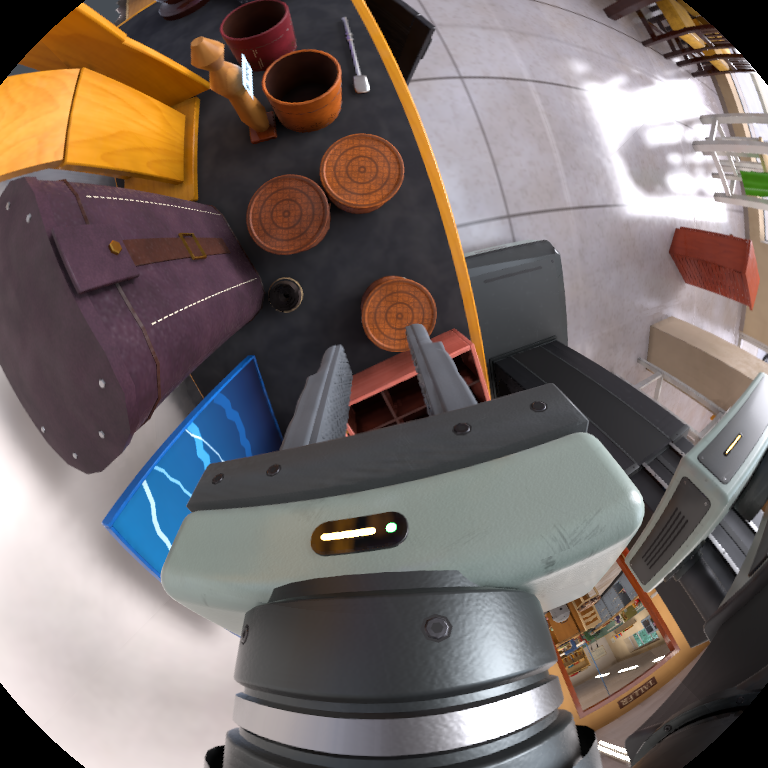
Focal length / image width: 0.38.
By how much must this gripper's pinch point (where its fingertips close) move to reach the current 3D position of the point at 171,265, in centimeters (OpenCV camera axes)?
(-18.2, -8.3, 1.0)

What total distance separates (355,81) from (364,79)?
1.4 cm

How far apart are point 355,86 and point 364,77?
2.4 centimetres

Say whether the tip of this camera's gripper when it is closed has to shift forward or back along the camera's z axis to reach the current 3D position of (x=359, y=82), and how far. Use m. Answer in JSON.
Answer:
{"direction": "forward", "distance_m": 0.090}

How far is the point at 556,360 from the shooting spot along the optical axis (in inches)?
34.41

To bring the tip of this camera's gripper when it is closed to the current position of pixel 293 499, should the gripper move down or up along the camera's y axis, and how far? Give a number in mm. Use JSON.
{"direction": "down", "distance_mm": 48}

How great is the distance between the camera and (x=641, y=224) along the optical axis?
1056mm

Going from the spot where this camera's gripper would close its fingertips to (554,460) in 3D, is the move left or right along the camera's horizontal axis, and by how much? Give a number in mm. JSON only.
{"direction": "right", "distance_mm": 38}

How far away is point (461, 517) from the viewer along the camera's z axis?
47 mm

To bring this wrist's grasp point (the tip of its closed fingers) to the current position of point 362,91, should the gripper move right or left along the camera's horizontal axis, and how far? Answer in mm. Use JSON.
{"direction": "left", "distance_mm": 29}

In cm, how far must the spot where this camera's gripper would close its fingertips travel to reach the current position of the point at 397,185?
25.6

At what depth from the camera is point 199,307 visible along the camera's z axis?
0.221 metres

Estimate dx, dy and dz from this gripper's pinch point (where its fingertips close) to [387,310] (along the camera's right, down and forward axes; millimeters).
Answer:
(9, -79, 203)

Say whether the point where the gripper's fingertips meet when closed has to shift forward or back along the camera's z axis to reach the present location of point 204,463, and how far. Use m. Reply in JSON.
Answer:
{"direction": "forward", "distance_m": 0.117}

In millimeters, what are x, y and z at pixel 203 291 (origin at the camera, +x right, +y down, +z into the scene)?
(-173, -89, 235)

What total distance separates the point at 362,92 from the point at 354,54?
0.087m

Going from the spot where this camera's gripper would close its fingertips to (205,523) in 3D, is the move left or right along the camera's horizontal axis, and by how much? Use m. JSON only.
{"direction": "left", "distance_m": 0.041}

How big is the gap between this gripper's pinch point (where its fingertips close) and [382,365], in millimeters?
301

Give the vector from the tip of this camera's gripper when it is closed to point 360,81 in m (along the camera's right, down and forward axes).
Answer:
(-0.032, -0.439, 0.089)

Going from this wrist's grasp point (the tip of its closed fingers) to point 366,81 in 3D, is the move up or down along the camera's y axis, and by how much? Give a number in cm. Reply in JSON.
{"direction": "up", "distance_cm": 44.1}
